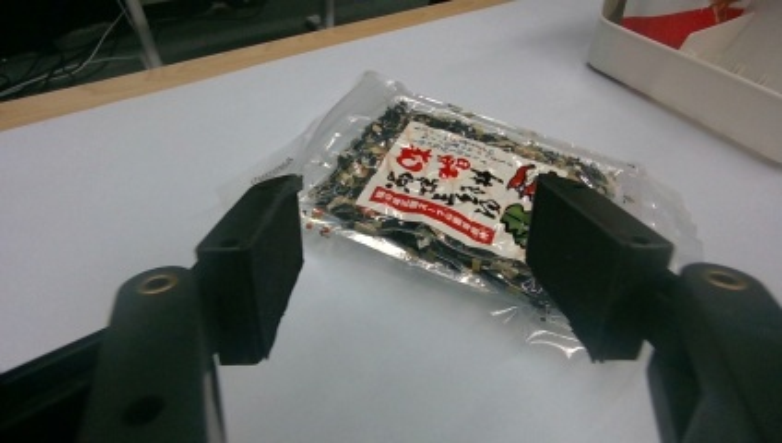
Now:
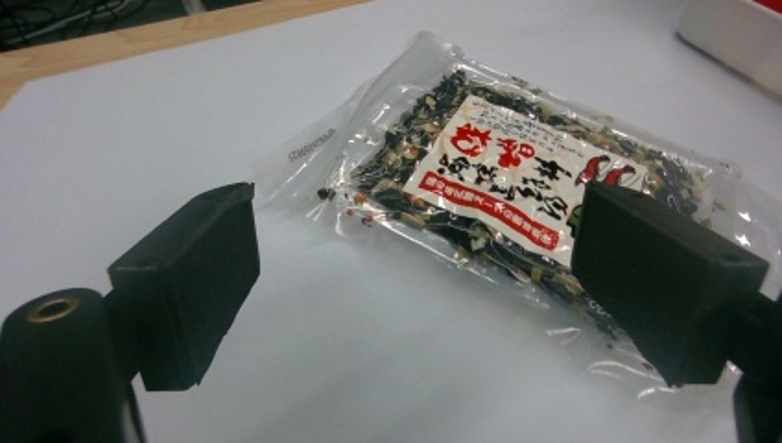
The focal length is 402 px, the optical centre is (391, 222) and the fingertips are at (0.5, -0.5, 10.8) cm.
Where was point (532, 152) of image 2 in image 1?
[467, 165]
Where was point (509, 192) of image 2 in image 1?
[450, 199]
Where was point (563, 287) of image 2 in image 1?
[499, 273]
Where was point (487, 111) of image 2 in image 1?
[427, 134]
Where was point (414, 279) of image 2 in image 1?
[370, 280]
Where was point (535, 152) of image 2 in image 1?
[471, 164]
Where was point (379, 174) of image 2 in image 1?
[333, 192]
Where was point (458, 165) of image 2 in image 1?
[403, 179]
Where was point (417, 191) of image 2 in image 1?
[369, 203]
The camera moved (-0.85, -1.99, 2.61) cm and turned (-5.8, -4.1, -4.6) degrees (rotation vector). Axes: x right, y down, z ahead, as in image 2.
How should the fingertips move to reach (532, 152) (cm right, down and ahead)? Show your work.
Match in image 1: (467, 165)
Lens distortion: small
Corrected for the turn = (467, 165) rotated by (5.8, 4.1, 4.6) degrees = (505, 129)
Parallax in x = 505 − 532 = -27 px
Pixels from centre = 505 − 391 = 114 px
Depth = (focal length × move right − pixels from centre × move ahead) ÷ parallax = (402 × (-0.85) − 114 × 2.61) ÷ (-27) = (-341.7 − 297.54) ÷ (-27) = -639.24 ÷ (-27) = 23.7 cm
Right of the camera = (x − centre x) × depth ÷ focal length = (532 − 391) × 23.7 ÷ 402 = 8.3 cm
Down from the camera = (y − centre y) × depth ÷ focal length = (152 − 222) × 23.7 ÷ 402 = -4.1 cm
From the fingertips = (right, down, depth) − fingertips = (8.3, -4.1, 23.7) − (0.5, -0.5, 10.8) = (7.8, -3.6, 12.9) cm
Would closing now pinch that exact spot? no
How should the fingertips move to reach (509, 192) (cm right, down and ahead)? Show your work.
Match in image 1: (450, 199)
Lens distortion: small
Corrected for the turn = (450, 199) rotated by (5.8, 4.1, 4.6) degrees = (484, 163)
Parallax in y = 163 − 192 = -29 px
Pixels from centre = 163 − 222 = -59 px
Depth = (focal length × move down − pixels from centre × move ahead) ÷ parallax = (402 × (-1.99) − (-59) × 2.61) ÷ (-29) = (-799.98 − (-153.99)) ÷ (-29) = -645.99 ÷ (-29) = 22.3 cm
Right of the camera = (x − centre x) × depth ÷ focal length = (509 − 391) × 22.3 ÷ 402 = 6.5 cm
Down from the camera = (y − centre y) × depth ÷ focal length = (192 − 222) × 22.3 ÷ 402 = -1.7 cm
From the fingertips = (right, down, depth) − fingertips = (6.5, -1.7, 22.3) − (0.5, -0.5, 10.8) = (6.0, -1.2, 11.5) cm
Would closing now pinch that exact spot? no
